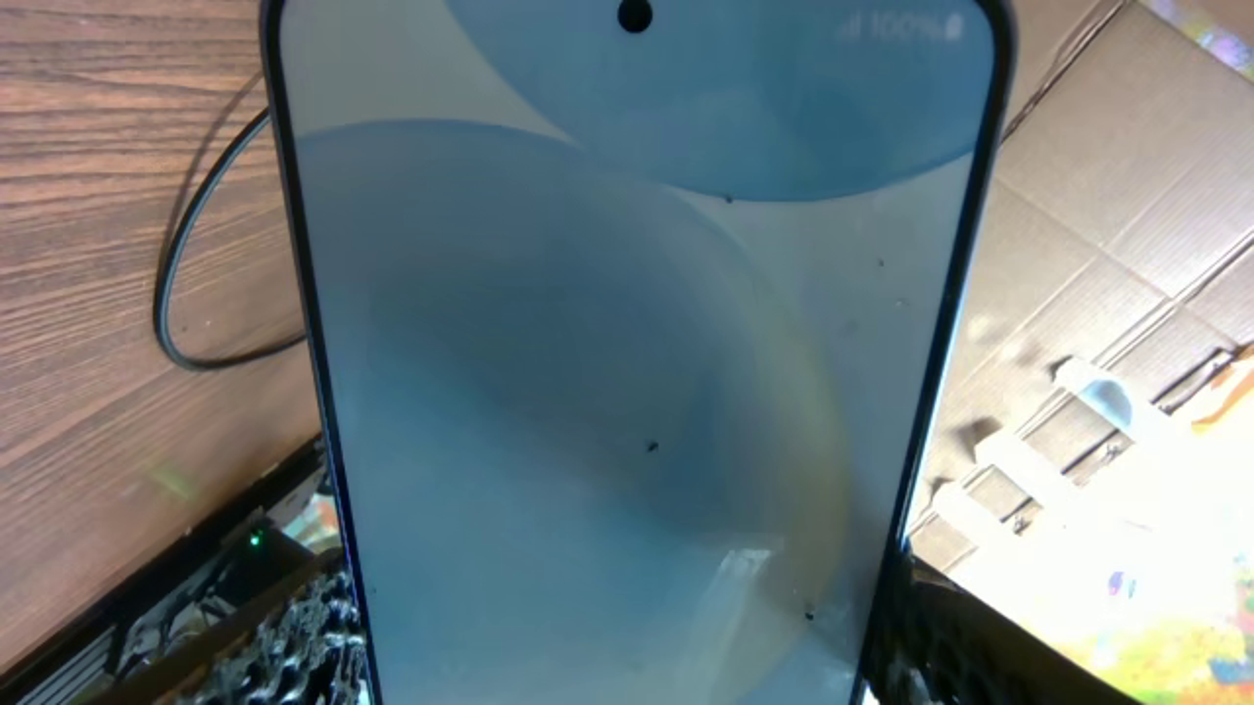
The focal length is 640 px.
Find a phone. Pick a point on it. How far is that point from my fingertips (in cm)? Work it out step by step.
Where the fingertips would meet: pixel (622, 578), depth ≈ 9.5 cm
Phone: pixel (637, 196), depth ≈ 6.8 cm
Ahead = object depth - fingertip depth = 6.8 - 9.5 = -2.7 cm
Right of the fingertips ≈ 0.2 cm
Down from the fingertips ≈ -5.0 cm
Straight-line distance = √(ahead² + right² + down²) = √((-2.7)² + 0.2² + (-5.0)²) = 5.7 cm
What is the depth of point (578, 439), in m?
0.078
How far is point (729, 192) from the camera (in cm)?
6.7
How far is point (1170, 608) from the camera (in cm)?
98.7
